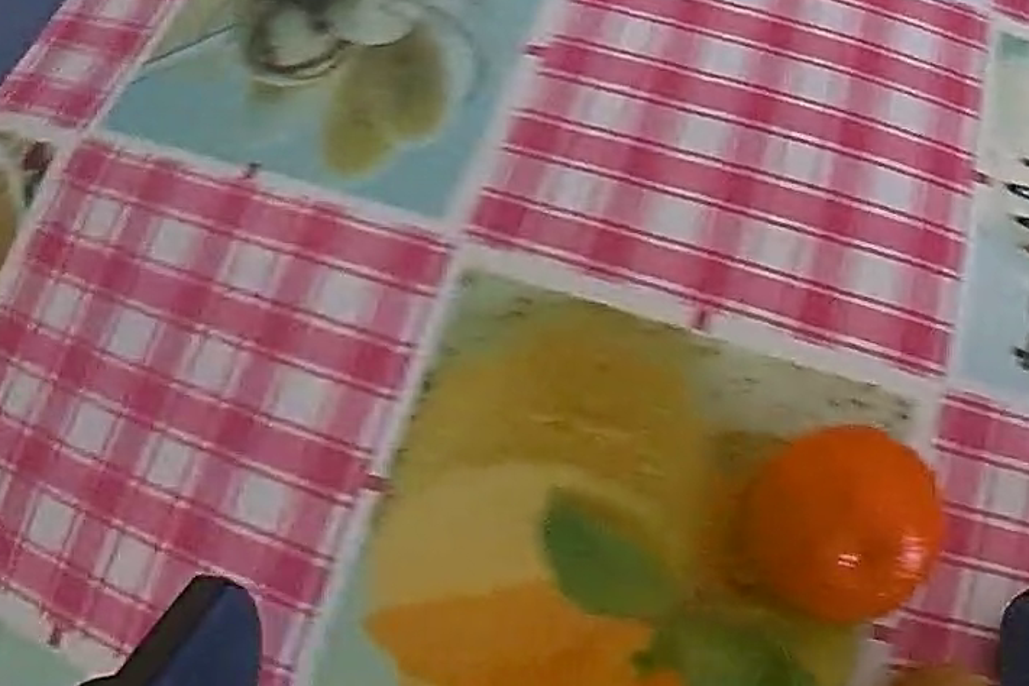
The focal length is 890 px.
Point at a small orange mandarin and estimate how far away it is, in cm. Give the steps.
Pixel: (843, 521)
Edge pixels: (789, 606), (893, 439)
Size in the image = √((893 - 789)² + (606 - 439)²) = 197 px
Physical size ≈ 3.9 cm
Depth = focal length × physical size / size in the image = 890 × 3.9 / 197 = 17.6 cm
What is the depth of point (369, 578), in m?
0.186
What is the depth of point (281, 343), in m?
0.206
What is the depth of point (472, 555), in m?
0.190
